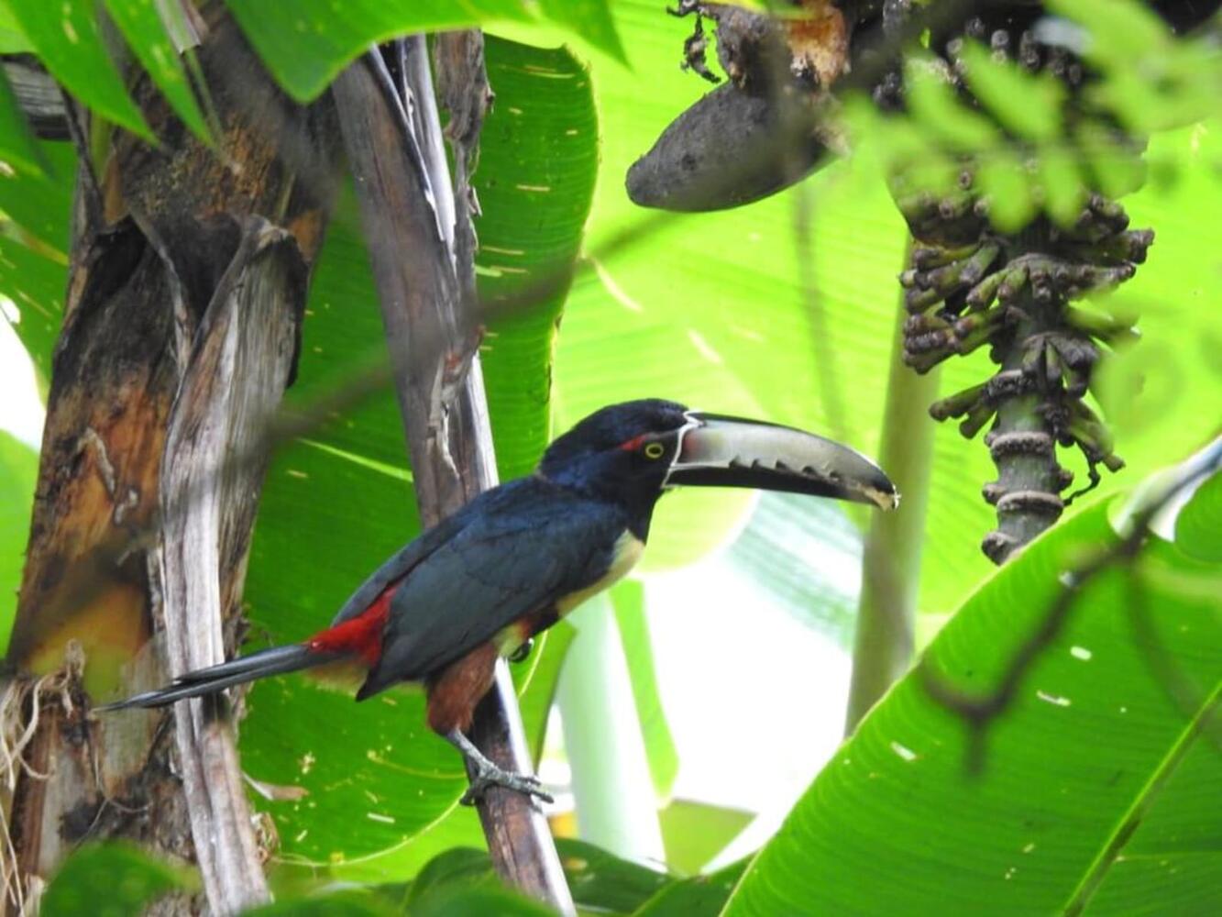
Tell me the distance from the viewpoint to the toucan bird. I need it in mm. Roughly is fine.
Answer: Roughly 1165 mm.
